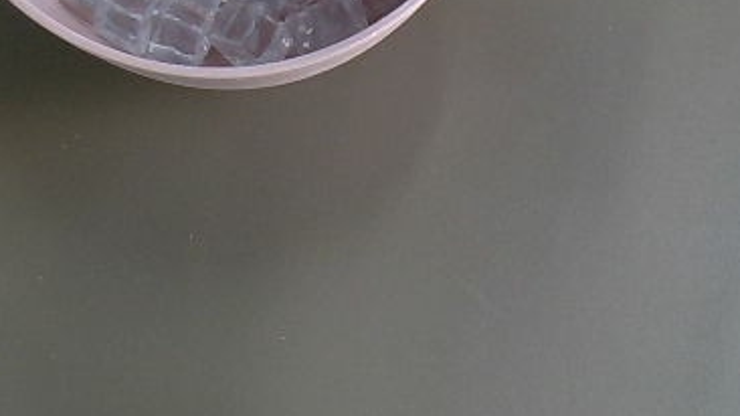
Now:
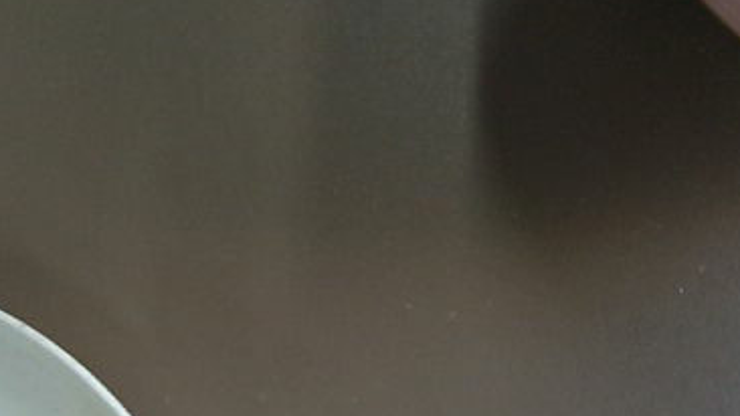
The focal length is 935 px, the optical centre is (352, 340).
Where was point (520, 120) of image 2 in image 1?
out of view
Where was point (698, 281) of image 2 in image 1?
[77, 139]
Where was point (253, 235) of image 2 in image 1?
out of view
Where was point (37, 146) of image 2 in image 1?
out of view
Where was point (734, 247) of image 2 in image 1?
[99, 122]
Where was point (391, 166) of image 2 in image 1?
out of view
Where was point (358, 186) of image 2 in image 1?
out of view
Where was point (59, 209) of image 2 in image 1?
out of view
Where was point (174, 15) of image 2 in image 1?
out of view
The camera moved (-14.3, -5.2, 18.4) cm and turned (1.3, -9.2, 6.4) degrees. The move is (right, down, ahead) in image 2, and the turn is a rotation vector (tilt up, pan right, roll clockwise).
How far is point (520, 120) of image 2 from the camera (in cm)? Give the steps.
Same point in image 1: out of view, so can't triangulate
Estimated depth ≈ 23.3 cm
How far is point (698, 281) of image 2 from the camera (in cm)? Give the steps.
Same point in image 1: (77, 139)
Lens distortion: small
Corrected for the turn = (77, 139) rotated by (-1.3, 9.2, -6.4) degrees = (216, 190)
Disparity in x = 216 − 698 = -482 px
Pixels from centre = 216 − 352 = -136 px
Depth = (focal length × move right − pixels from centre × move ahead) ÷ disparity = (935 × (-14.3) − (-136) × 18.4) ÷ (-482) = (-13370.5 − (-2502.4)) ÷ (-482) = -10868.1 ÷ (-482) = 22.5 cm
